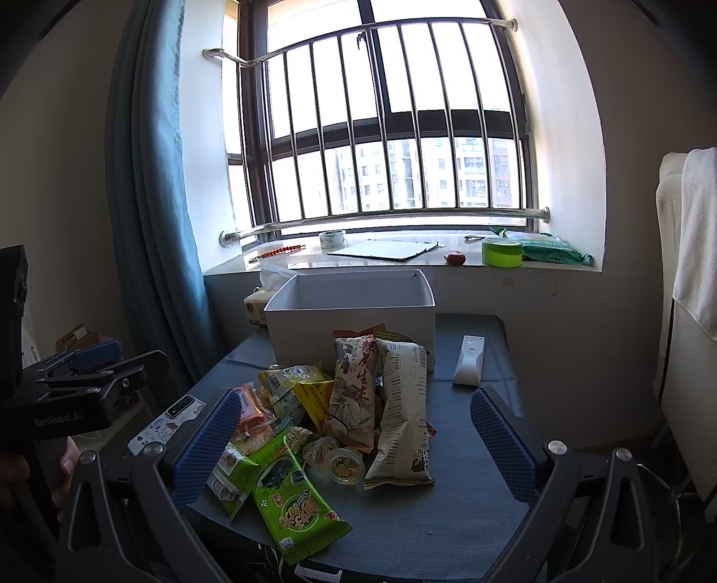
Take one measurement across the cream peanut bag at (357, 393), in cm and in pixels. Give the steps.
Actual size ≈ 5.3 cm
Edges: (331, 392), (375, 394)
Apparent size = √((375 - 331)² + (394 - 392)²) = 44 px
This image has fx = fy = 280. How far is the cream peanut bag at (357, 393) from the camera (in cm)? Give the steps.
Depth = focal length · actual size / apparent size = 280 · 5.3 / 44 = 33.7 cm
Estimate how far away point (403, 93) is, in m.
0.81
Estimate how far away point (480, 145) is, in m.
0.81
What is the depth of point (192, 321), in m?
0.74
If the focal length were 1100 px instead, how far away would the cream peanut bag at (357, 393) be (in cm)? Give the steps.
Depth = focal length · actual size / apparent size = 1100 · 5.3 / 44 = 132.5 cm
